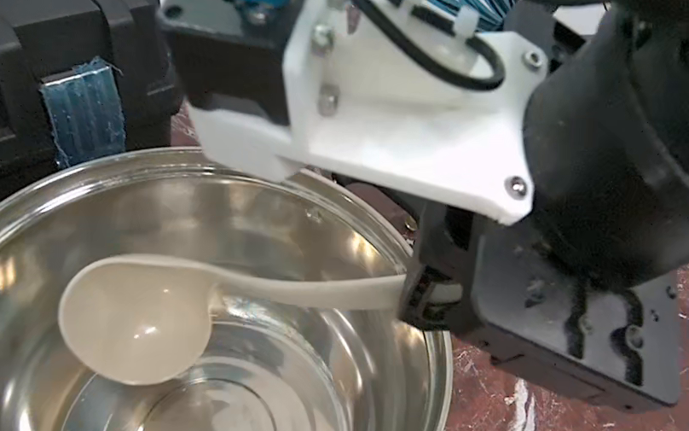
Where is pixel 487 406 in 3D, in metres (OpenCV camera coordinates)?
(0.109, 0.136, 0.416)

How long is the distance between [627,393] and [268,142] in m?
0.11

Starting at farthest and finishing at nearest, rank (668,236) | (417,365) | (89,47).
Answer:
1. (89,47)
2. (417,365)
3. (668,236)

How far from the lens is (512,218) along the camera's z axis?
13.5 cm

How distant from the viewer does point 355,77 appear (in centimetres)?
14.1

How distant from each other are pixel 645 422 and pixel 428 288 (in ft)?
1.11

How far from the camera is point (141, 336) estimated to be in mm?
357

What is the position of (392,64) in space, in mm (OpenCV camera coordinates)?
(12, -33, 139)

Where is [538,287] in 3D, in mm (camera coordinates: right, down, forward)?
(47, 17, 135)

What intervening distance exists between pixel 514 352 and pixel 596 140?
4.9 centimetres

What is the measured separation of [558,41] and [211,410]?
311 mm

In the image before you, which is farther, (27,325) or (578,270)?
(27,325)

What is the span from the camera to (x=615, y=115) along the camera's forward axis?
0.384 ft

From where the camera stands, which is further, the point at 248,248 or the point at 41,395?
the point at 248,248

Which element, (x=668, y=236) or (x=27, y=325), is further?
(x=27, y=325)

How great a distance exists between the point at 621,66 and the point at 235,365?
1.135 ft

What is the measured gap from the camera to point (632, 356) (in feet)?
0.46

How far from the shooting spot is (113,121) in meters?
0.41

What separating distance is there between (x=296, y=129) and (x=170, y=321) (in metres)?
0.25

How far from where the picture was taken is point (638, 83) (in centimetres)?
11.4

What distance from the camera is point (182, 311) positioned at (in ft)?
1.19

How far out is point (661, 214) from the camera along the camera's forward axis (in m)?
0.12

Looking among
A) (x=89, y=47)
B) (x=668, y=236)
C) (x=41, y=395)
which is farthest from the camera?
(x=89, y=47)
